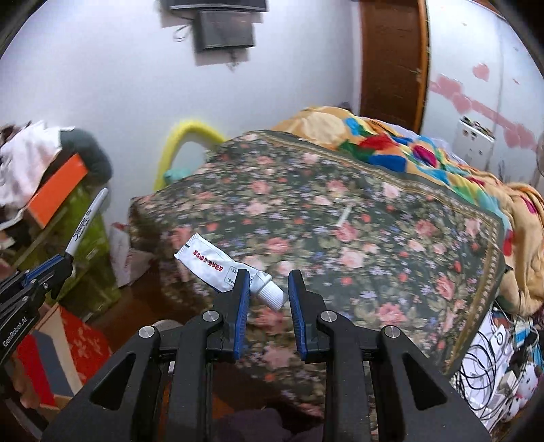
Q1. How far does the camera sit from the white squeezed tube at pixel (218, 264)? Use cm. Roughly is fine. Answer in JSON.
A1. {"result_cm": 13}

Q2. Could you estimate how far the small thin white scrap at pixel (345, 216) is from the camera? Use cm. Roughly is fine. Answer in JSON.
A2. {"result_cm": 47}

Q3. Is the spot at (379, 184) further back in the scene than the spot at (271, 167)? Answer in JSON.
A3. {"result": false}

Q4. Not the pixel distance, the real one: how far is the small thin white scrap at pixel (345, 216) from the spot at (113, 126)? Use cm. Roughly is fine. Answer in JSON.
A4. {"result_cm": 113}

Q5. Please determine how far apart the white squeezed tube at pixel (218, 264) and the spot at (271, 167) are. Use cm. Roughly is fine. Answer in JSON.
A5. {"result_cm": 57}

